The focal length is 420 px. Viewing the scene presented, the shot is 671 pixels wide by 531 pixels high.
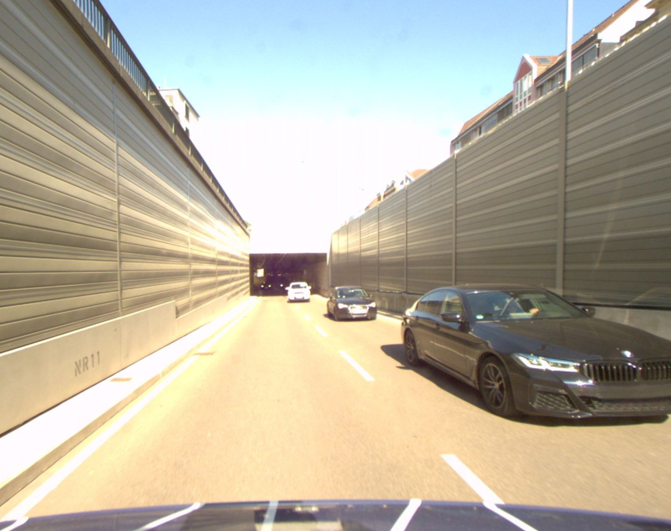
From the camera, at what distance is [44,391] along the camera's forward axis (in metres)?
4.38

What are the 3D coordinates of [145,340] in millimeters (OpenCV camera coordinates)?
(-3933, 1521, 7988)

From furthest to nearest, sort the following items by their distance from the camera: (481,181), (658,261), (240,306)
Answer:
(240,306) → (481,181) → (658,261)

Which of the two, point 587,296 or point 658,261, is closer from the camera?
point 658,261

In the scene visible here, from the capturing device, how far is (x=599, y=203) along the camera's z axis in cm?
805

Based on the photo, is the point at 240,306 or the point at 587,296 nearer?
the point at 587,296

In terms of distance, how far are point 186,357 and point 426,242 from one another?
33.9 feet

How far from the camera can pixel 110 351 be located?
6.21 m

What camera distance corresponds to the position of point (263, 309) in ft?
91.0

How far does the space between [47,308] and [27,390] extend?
1.00 meters

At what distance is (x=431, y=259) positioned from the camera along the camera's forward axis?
1600cm

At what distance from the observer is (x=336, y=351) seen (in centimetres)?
1045

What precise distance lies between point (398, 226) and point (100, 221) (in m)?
15.3

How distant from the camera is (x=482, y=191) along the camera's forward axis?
12.2m

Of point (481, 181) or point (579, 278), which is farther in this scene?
point (481, 181)

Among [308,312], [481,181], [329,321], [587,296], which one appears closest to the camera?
[587,296]

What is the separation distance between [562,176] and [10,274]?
9.36 m

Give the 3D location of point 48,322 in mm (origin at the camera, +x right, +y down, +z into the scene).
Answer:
(-3504, 682, 4583)

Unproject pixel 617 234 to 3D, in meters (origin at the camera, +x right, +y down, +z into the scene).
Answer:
(4.49, -0.47, 7.68)

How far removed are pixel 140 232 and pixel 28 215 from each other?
12.4 ft

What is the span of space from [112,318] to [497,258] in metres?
9.18

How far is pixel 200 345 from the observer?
1082cm

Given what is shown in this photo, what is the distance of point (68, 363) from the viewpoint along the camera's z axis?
16.0 ft
